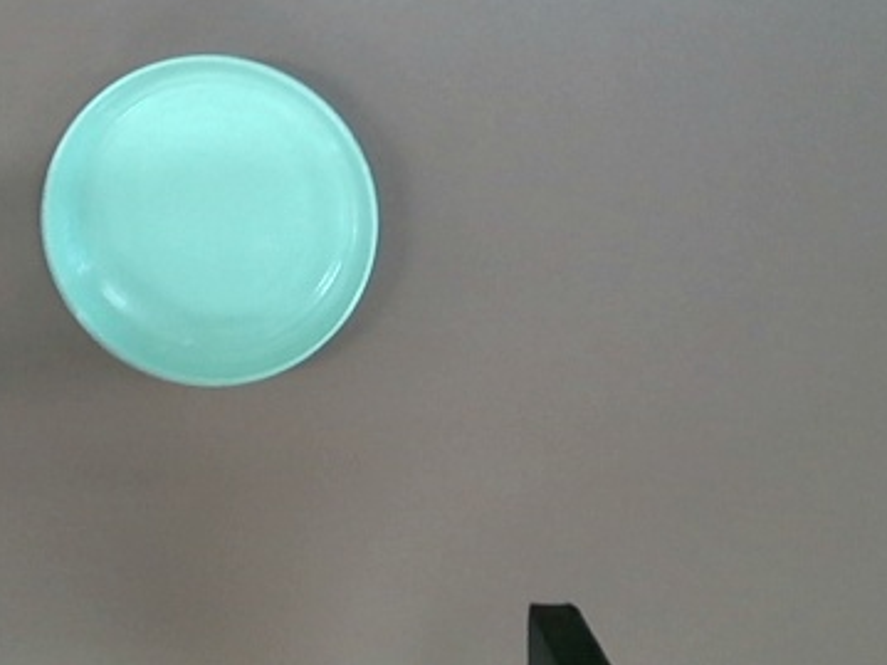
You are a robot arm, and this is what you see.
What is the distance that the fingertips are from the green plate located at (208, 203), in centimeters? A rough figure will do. 44 centimeters.
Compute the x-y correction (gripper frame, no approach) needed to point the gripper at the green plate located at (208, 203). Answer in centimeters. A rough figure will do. Left by 5 centimeters, then up by 5 centimeters.
